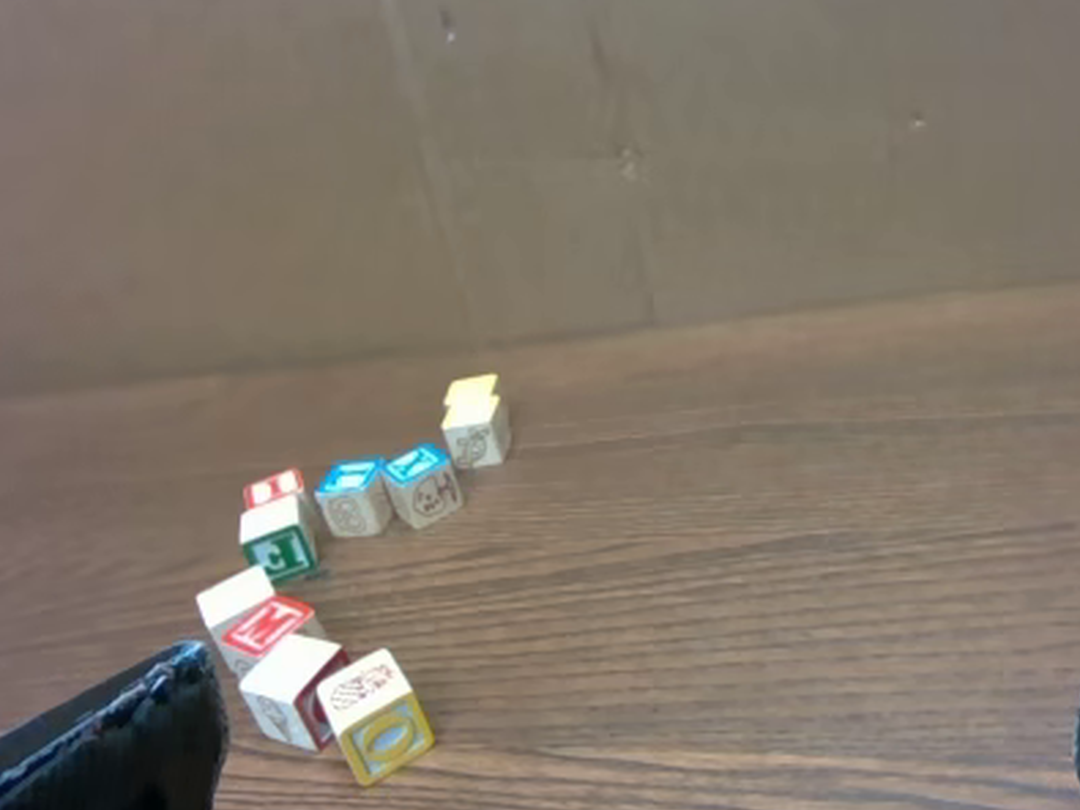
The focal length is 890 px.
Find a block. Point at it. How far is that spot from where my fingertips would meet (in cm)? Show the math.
Where the fingertips would meet: pixel (644, 694), depth ≈ 9.5 cm
Block: pixel (370, 704), depth ≈ 32.2 cm
Ahead = object depth - fingertip depth = 32.2 - 9.5 = 22.7 cm
Right of the fingertips ≈ -10.0 cm
Down from the fingertips ≈ 8.7 cm
Straight-line distance = √(ahead² + right² + down²) = √(22.7² + (-10.0)² + 8.7²) = 26.3 cm
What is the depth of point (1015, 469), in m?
0.416
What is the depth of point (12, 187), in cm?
73.3
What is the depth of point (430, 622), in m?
0.403
